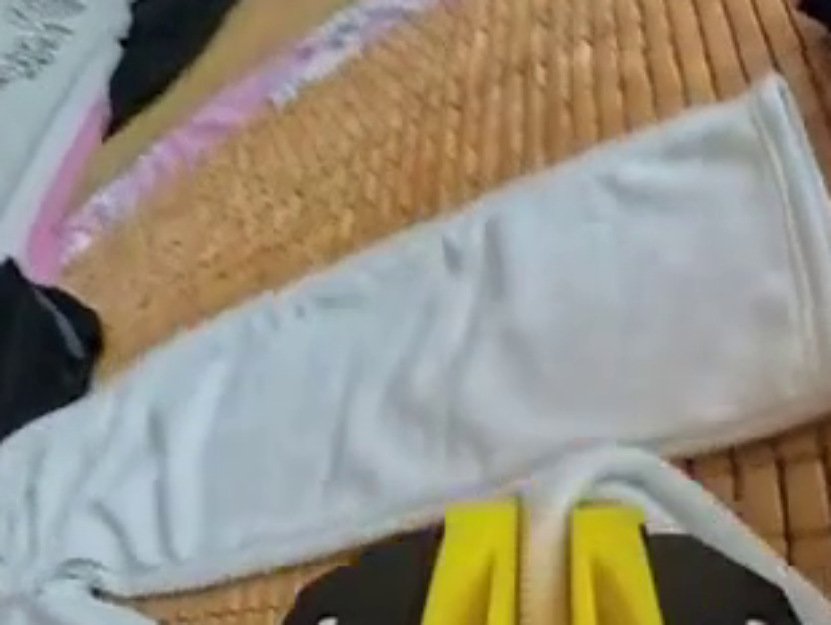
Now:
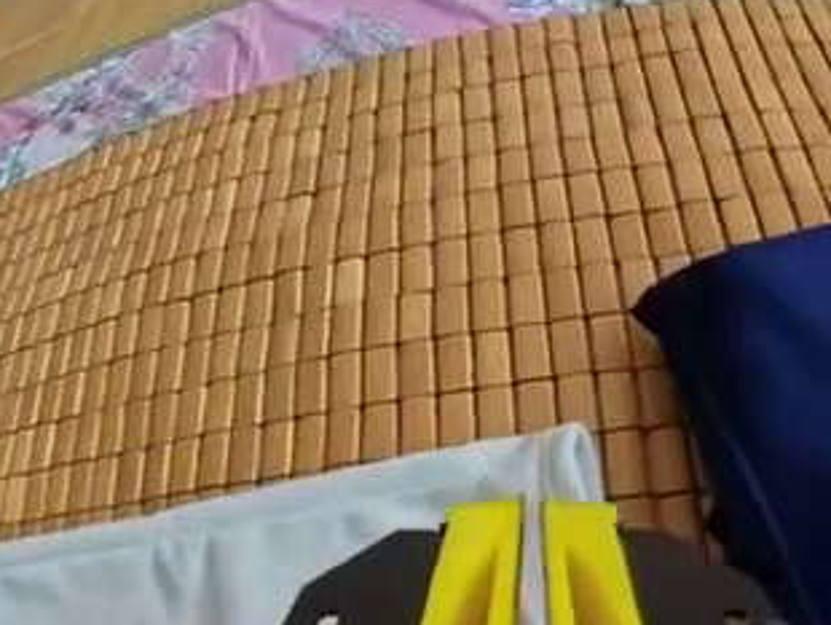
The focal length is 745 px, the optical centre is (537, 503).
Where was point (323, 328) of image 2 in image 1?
[562, 89]
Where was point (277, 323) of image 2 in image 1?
[526, 96]
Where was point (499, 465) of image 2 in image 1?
[707, 118]
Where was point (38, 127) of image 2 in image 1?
[313, 53]
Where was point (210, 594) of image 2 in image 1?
[490, 255]
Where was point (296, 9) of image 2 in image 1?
out of view
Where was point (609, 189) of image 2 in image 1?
out of view
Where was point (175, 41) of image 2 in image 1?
out of view
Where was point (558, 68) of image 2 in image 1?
out of view
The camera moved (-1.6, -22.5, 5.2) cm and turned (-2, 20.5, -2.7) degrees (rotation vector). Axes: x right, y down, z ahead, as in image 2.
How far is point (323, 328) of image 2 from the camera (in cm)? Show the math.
Match in image 1: (562, 89)
Lens distortion: too large to triangulate
Depth: about 41.7 cm
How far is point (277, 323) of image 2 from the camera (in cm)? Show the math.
Match in image 1: (526, 96)
Lens distortion: too large to triangulate
Depth: about 42.6 cm
